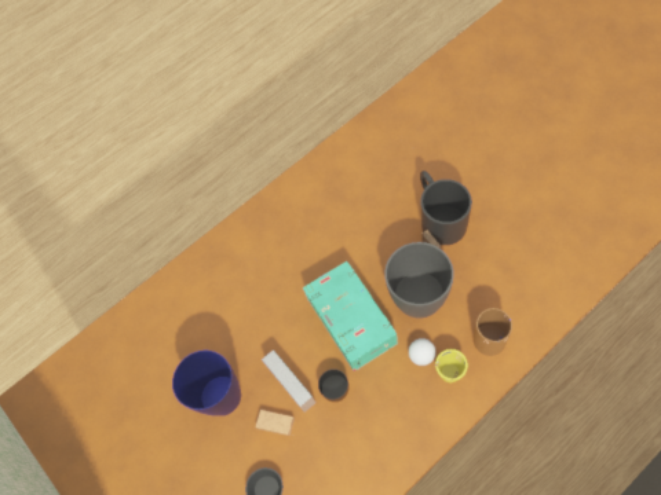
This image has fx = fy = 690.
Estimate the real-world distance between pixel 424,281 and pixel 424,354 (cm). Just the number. 14
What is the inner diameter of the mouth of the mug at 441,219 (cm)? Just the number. 7
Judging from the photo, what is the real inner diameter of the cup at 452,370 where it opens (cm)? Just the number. 4
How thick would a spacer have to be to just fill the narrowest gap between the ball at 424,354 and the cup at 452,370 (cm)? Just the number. 1
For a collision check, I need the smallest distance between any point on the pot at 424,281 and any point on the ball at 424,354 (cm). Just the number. 4
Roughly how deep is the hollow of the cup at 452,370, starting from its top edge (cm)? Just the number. 4
